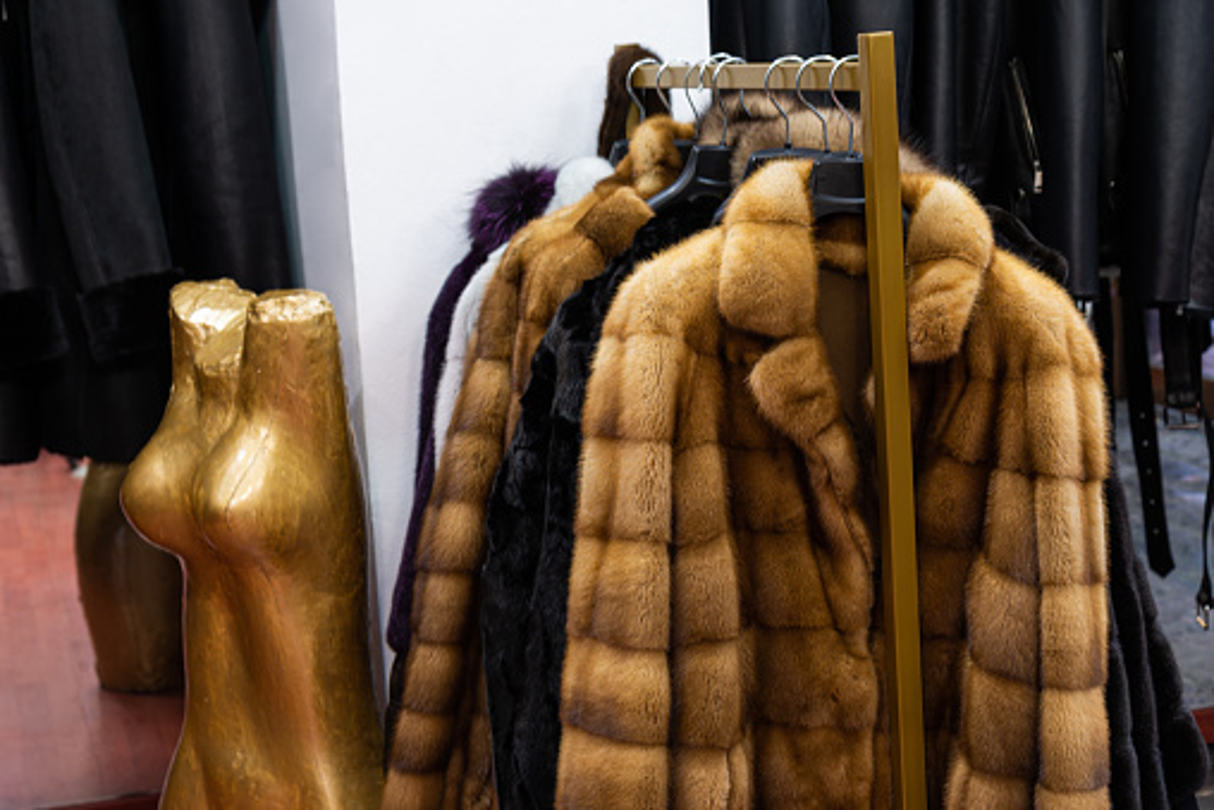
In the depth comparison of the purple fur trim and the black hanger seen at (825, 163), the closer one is the black hanger.
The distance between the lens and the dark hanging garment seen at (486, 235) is 2.38 m.
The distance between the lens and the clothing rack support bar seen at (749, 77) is 1.95 m.
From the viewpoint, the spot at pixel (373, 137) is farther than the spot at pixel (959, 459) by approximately 0.50 m.
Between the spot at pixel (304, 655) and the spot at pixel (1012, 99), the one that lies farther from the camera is the spot at pixel (1012, 99).
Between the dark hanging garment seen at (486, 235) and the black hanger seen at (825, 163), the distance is 0.59 m.
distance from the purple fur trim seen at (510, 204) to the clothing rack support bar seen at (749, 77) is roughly 0.52 m
